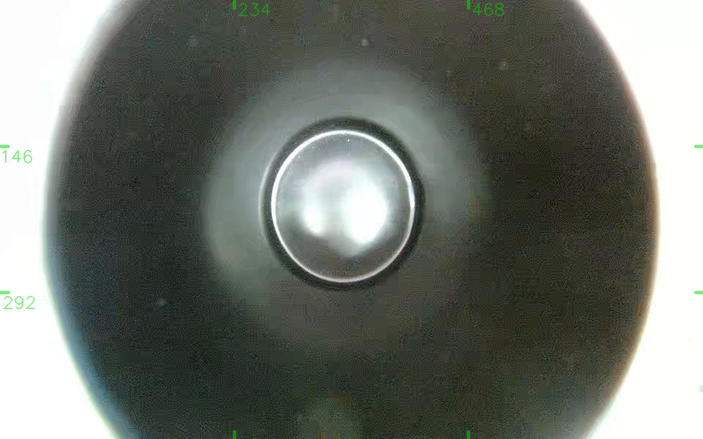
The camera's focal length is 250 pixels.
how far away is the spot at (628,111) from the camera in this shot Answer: 2.0 in.
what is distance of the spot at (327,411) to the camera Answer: 2.5 in.
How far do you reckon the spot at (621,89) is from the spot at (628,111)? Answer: 0.2 in.
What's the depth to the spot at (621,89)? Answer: 2.0 in.
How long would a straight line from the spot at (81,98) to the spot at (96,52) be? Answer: 0.4 in.
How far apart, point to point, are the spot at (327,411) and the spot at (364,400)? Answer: 0.4 in.
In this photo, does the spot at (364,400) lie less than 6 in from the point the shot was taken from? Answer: Yes.
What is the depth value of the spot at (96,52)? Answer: 1.9 in.
